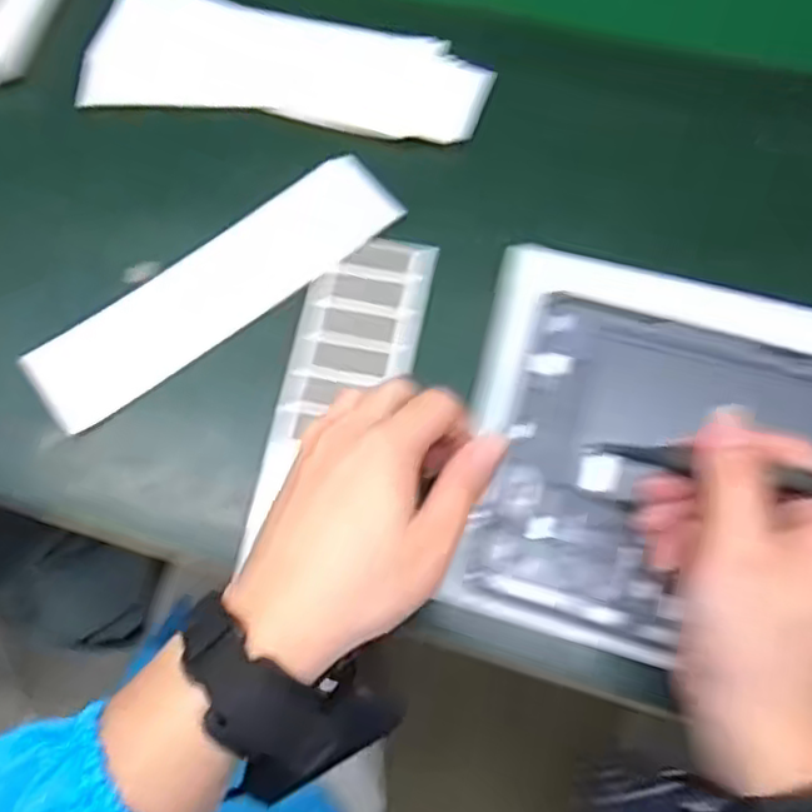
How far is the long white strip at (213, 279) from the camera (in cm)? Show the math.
Endpoints: (42, 402), (380, 185)
Real size: about 23.1 cm
Size in the image = sqrt((380 - 42)^2 + (402 - 185)^2) = 402 px
Focal length: about 820 px
Depth = focal length * real size / size in the image = 820 * 23.1 / 402 = 47.1 cm
